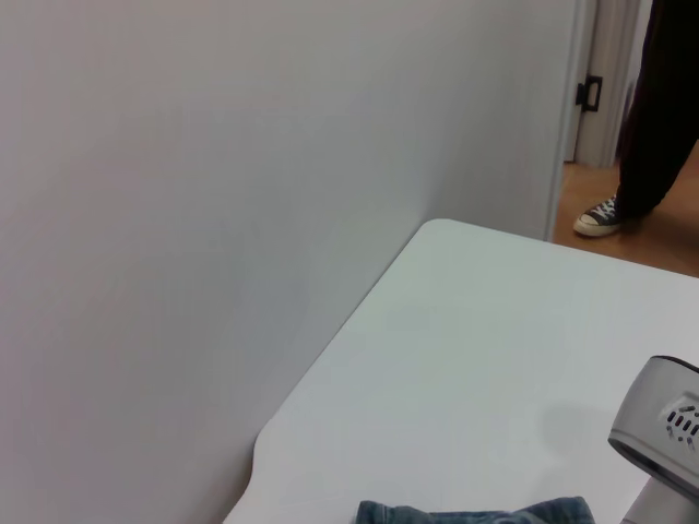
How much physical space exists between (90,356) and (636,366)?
475 millimetres

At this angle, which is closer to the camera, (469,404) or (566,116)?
(469,404)

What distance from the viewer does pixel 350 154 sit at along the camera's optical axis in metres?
0.607

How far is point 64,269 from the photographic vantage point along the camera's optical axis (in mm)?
363

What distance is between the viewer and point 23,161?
32.8 cm

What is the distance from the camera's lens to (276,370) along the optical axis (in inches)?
23.33

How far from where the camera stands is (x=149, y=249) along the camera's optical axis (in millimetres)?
415

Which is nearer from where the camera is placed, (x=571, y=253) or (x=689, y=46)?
(x=571, y=253)

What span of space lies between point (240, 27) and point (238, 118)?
0.192ft

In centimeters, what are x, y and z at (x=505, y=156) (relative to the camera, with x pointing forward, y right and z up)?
(103.6, 25.3, 16.8)

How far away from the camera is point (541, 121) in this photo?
3.828 feet

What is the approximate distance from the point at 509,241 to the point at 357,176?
238 mm

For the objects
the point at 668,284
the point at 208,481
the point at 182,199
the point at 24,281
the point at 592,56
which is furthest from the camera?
the point at 592,56

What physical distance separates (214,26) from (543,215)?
3.588 feet

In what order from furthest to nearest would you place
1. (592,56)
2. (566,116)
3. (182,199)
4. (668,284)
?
(592,56)
(566,116)
(668,284)
(182,199)

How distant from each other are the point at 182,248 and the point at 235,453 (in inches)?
8.34

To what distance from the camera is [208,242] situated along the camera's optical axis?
0.463m

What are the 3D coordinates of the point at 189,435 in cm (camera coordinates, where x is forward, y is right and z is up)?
(50.1, -11.4, -12.8)

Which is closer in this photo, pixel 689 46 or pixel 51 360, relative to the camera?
pixel 51 360

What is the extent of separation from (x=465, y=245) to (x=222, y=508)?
396 mm

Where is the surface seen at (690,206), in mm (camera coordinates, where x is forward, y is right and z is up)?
(1923, 997, 166)

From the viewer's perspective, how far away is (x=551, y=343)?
64.7cm

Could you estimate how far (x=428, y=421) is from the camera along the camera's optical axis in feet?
1.931
